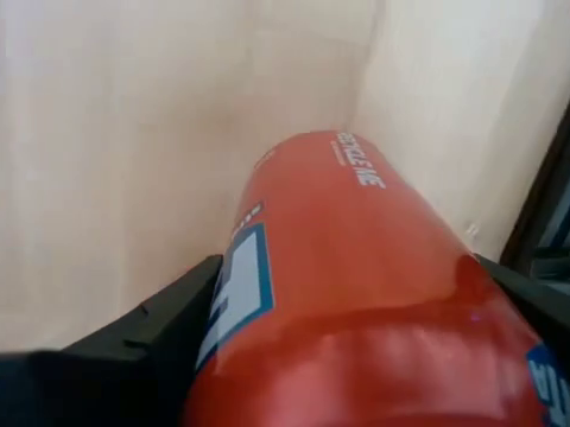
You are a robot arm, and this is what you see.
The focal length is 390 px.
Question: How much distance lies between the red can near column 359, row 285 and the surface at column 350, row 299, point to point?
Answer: 0.4cm

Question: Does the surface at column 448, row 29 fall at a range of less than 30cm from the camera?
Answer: Yes

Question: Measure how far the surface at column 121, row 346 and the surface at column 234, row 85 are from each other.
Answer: 13.7cm

